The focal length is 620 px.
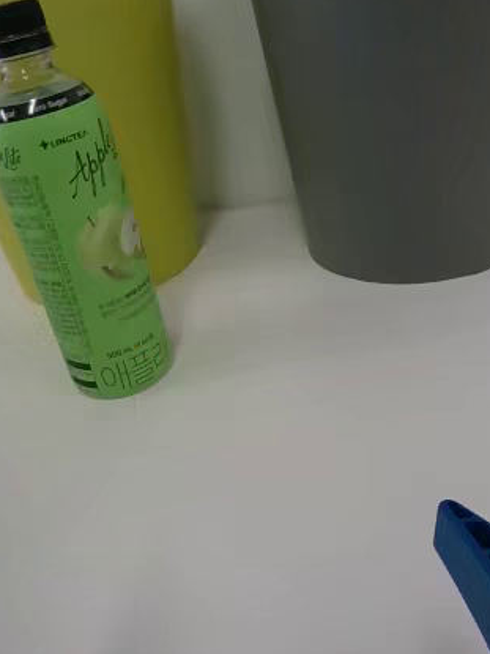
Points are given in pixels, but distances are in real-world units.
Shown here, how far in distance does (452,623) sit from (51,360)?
0.29m

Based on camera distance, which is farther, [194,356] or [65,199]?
[194,356]

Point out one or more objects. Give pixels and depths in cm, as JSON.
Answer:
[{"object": "plastic bottle", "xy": [77, 207], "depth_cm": 29.6}]

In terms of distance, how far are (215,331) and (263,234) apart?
0.15 m

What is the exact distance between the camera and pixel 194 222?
1.672ft

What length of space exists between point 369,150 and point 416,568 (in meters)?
0.24

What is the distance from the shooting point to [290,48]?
0.37 meters

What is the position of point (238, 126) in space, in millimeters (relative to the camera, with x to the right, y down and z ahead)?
(-6, -175, 546)

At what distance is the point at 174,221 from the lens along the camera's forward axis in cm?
47.1

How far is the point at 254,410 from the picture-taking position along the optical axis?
1.077 ft

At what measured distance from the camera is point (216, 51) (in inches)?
20.18

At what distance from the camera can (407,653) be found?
0.21m

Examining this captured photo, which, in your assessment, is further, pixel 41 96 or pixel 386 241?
pixel 386 241

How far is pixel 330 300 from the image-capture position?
1.362ft

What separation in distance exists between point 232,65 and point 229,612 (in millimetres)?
434

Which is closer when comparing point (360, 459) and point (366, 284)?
point (360, 459)

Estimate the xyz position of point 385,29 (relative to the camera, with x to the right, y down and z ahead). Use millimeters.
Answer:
(73, -155, 331)

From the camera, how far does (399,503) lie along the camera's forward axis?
0.856ft
